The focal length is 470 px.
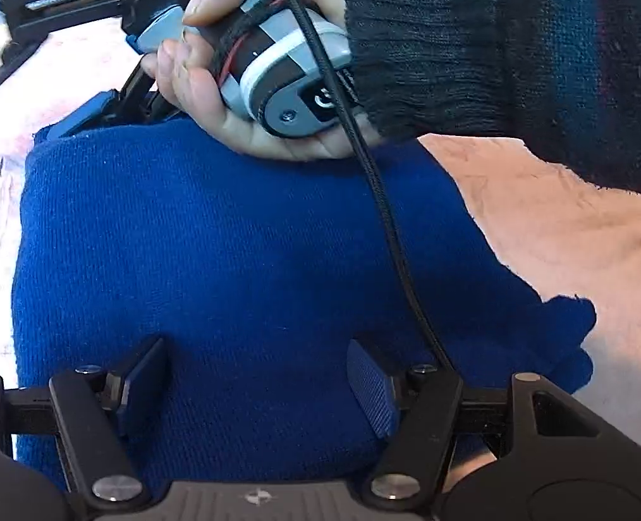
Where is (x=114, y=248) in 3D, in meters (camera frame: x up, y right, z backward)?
(0.004, -0.075, -0.162)

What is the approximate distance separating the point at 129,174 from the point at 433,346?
139 mm

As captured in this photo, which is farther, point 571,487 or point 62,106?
point 62,106

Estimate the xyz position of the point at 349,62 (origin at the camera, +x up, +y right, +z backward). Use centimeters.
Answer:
(6.3, 1.1, -14.3)

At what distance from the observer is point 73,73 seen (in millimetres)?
373

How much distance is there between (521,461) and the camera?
6.5 centimetres

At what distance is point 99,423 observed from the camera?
0.075 meters

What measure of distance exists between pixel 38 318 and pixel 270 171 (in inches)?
4.49

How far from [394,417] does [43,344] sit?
10.8 centimetres

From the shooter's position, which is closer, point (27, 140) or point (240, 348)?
point (240, 348)

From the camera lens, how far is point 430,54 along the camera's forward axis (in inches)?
5.19

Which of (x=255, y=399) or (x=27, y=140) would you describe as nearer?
(x=255, y=399)

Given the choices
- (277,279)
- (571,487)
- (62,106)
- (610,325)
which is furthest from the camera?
(62,106)

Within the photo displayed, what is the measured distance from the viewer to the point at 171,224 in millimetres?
174

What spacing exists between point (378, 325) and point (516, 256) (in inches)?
5.66

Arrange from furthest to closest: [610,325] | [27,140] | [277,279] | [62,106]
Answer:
[62,106]
[27,140]
[610,325]
[277,279]

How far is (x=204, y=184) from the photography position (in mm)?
190

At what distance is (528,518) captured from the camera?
0.174 ft

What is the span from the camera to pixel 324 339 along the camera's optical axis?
0.156 metres

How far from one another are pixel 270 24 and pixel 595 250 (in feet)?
0.880

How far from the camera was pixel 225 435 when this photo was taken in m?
0.127

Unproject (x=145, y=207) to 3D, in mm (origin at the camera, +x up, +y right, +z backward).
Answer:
(21, -69, -177)

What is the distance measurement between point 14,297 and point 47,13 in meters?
0.136
